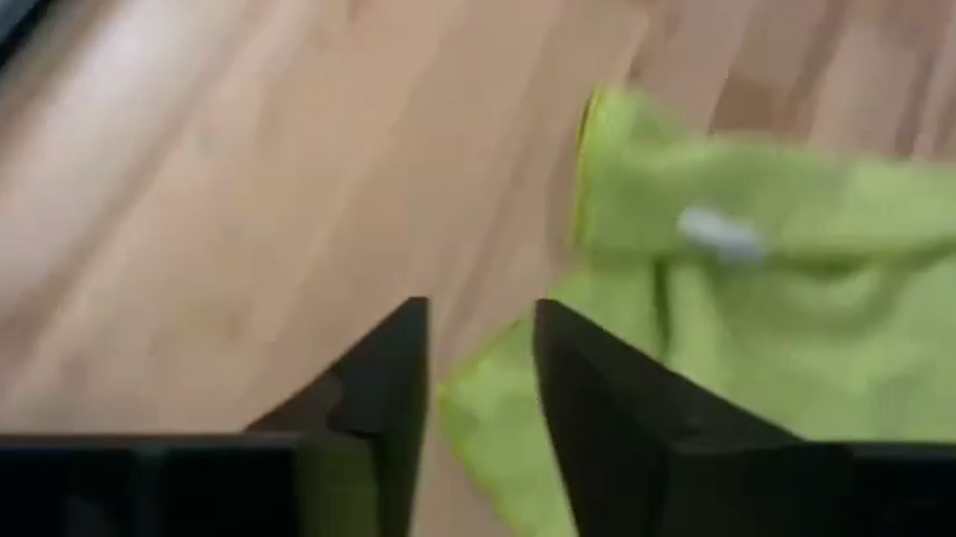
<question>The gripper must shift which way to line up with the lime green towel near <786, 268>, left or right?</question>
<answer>right</answer>
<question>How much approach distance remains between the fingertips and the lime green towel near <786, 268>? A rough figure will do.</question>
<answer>about 13 centimeters</answer>
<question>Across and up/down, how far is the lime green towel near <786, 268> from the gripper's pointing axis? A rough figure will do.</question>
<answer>14 centimeters to the right, 4 centimeters down</answer>
